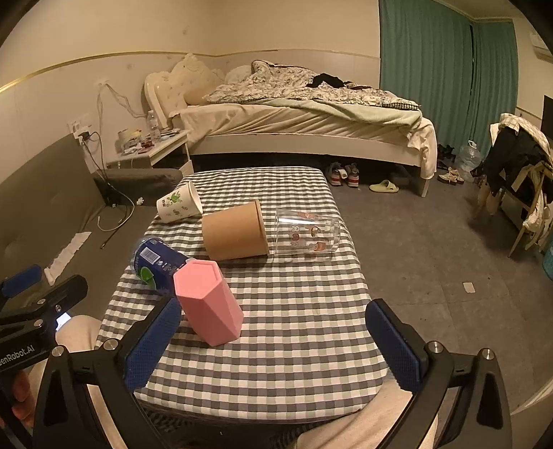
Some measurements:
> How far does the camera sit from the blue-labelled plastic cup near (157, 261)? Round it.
10in.
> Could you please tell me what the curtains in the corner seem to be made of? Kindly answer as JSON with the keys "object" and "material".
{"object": "curtains", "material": "fabric"}
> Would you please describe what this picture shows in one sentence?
Several cups lie on their sides on a black-and-white checked table in a bedroom, with gripper fingers at the lower edges and a bed and green curtains in the background.
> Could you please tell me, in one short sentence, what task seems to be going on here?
A gripper seems to be getting ready to handle the cups lying on a table.
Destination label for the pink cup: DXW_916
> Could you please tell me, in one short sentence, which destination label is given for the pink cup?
The destination label for the pink cup is DXW_916.
